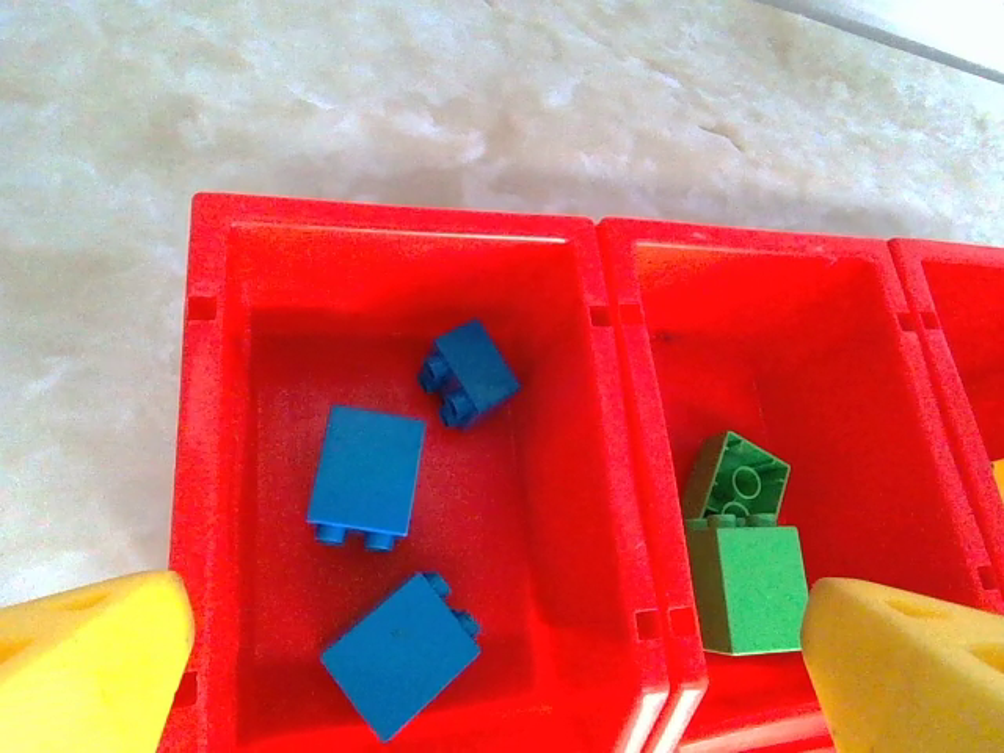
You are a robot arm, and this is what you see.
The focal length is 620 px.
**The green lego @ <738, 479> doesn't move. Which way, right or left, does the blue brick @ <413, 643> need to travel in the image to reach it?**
Right.

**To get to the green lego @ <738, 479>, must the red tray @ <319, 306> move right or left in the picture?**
Right.

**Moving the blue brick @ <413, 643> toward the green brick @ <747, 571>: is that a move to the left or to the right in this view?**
Right.

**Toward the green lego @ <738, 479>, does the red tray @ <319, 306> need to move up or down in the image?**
Down.

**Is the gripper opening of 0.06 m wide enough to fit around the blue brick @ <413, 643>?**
Yes.

